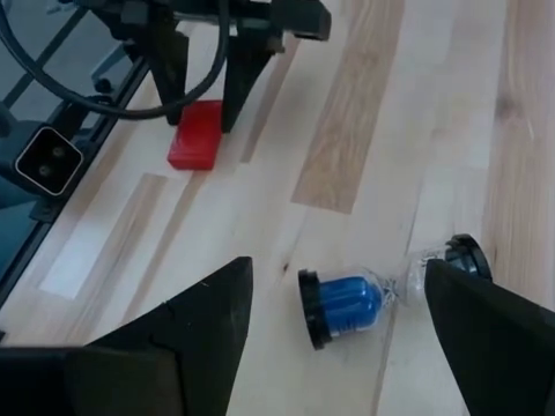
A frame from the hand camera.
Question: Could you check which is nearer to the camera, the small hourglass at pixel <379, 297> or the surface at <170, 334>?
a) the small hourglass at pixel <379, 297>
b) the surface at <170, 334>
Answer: b

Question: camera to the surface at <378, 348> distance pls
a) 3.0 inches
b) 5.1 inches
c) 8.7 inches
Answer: c

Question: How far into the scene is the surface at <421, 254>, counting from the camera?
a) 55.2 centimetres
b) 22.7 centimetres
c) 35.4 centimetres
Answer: b

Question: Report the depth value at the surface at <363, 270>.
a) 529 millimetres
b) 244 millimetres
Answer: b

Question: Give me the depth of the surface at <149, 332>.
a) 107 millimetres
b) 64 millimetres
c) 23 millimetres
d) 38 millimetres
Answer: b

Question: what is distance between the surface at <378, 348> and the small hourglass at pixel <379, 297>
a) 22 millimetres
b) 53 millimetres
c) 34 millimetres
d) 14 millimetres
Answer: c

